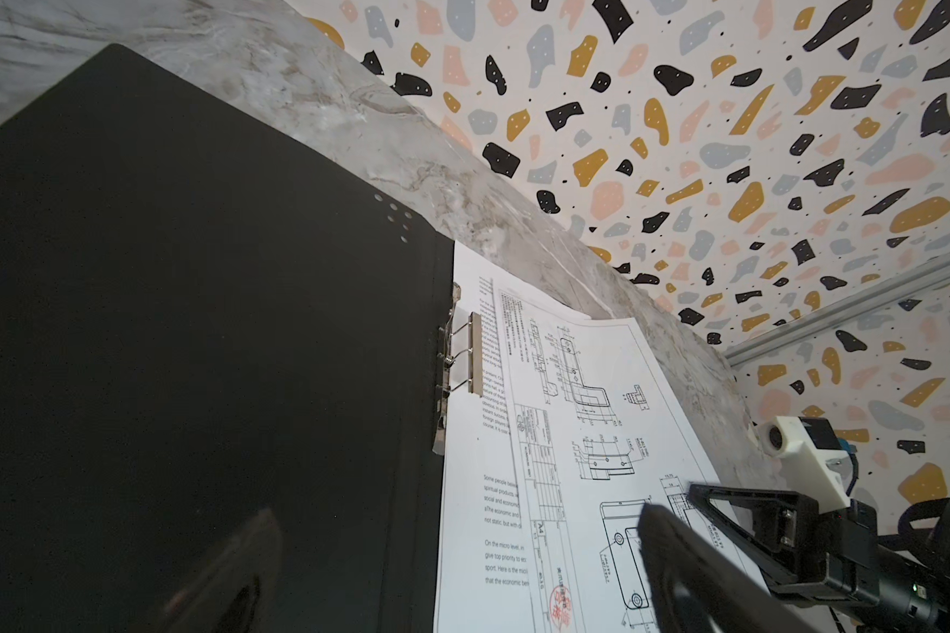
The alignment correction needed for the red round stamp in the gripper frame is 7 cm to the right and 18 cm down.
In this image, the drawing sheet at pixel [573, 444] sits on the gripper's right.
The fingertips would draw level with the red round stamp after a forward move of 8 cm.
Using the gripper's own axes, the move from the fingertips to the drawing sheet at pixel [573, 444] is 11 cm to the right, 15 cm down and 19 cm forward.
